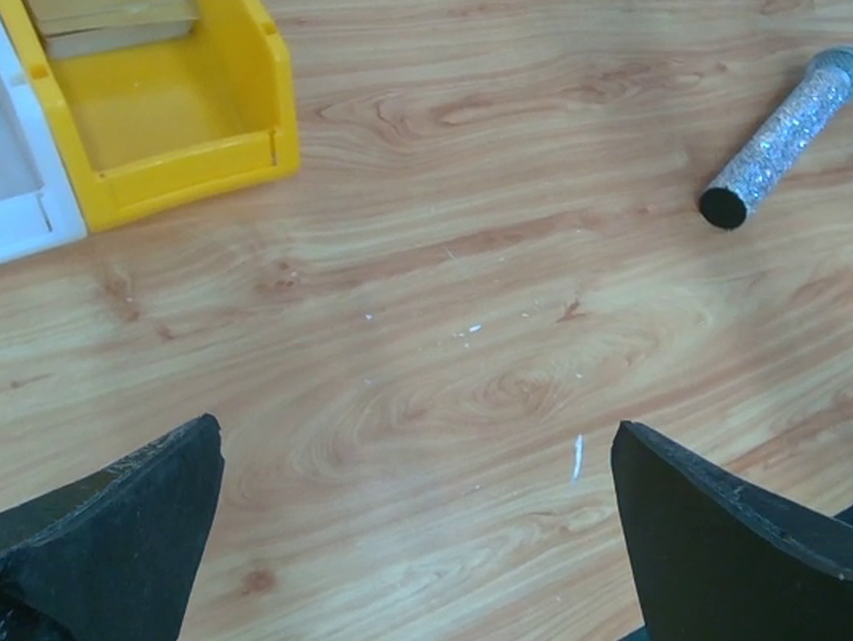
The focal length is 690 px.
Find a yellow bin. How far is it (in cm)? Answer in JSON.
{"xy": [173, 119], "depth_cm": 40.7}
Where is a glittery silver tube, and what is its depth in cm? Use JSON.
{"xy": [831, 87], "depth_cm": 57.0}
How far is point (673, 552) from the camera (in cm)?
11.5
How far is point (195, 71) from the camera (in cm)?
41.7
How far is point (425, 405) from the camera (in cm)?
41.8
